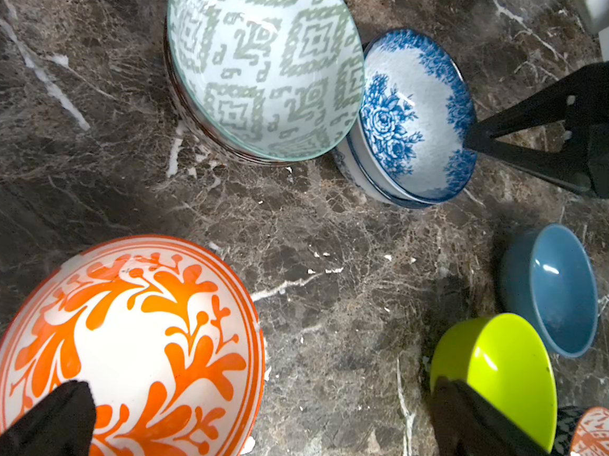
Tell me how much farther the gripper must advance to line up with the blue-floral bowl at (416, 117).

22.4cm

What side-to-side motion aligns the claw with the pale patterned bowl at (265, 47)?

Right by 0.3cm

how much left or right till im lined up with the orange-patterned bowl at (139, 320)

Left by 6.7cm

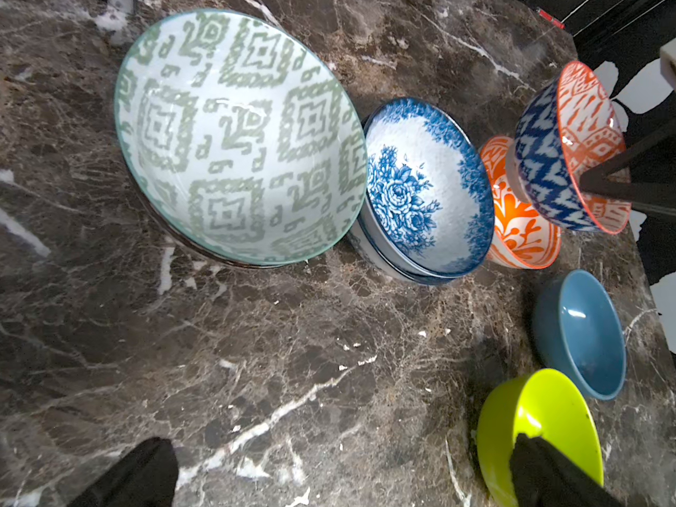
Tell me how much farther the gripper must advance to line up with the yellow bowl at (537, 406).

14.9cm

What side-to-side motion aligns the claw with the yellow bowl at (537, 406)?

Right by 16.6cm

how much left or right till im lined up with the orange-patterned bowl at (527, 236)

Right by 16.1cm

